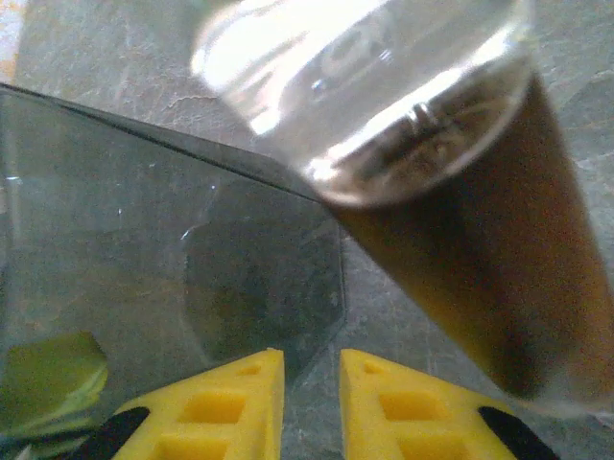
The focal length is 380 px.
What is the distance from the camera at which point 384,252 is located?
0.120 metres

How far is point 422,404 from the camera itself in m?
0.071

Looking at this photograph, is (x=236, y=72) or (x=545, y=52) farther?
(x=236, y=72)

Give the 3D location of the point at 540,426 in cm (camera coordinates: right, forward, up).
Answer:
(5.7, 9.1, -4.9)

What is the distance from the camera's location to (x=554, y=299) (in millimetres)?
91

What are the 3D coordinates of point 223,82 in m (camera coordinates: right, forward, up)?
(-0.042, 0.180, 0.070)

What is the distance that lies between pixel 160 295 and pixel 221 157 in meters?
0.076

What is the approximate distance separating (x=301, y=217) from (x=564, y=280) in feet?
0.279

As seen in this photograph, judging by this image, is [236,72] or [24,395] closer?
[24,395]

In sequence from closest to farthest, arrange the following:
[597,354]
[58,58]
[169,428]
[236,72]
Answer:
[169,428] → [597,354] → [236,72] → [58,58]

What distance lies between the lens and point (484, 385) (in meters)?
0.100

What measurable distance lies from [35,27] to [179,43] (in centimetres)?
26.7

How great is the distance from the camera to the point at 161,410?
0.207ft

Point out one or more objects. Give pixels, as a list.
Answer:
- tilted brown glass vessel [460,220]

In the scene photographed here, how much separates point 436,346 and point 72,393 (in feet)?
0.387

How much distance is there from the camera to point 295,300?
0.139 metres

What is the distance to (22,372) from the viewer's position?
118mm

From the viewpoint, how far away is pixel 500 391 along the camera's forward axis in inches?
3.83
